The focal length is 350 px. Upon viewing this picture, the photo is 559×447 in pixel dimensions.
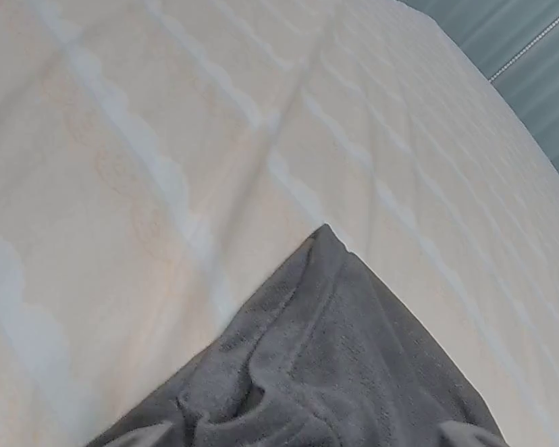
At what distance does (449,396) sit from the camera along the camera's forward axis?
0.158m

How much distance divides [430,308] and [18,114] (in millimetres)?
243

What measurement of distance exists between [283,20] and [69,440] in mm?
372

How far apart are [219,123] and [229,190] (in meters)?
0.047

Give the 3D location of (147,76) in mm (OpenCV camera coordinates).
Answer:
(-73, -82, 183)

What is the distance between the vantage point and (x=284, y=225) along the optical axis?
0.177 meters

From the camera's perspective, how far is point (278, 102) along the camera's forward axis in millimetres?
233

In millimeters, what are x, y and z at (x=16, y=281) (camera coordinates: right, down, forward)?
(-86, 17, 98)

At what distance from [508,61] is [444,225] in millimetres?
1373

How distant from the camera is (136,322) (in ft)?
0.372

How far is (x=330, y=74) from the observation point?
309mm

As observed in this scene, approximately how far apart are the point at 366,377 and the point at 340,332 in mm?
22

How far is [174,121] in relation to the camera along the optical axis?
0.571 ft

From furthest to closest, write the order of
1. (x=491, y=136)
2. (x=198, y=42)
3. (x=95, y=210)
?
(x=491, y=136) > (x=198, y=42) > (x=95, y=210)

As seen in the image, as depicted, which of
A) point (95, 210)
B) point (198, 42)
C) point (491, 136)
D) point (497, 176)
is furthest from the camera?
point (491, 136)

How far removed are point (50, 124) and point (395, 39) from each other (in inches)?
22.75

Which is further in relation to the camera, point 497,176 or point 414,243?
point 497,176

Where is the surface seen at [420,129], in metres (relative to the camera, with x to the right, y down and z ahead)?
(0.151, -0.103, 0.357)

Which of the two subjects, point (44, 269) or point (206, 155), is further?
point (206, 155)

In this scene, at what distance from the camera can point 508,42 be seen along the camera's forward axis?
1.159 meters

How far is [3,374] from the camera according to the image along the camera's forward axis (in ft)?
0.268

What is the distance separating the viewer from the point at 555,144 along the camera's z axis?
1176mm

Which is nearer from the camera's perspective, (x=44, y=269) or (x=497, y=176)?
(x=44, y=269)
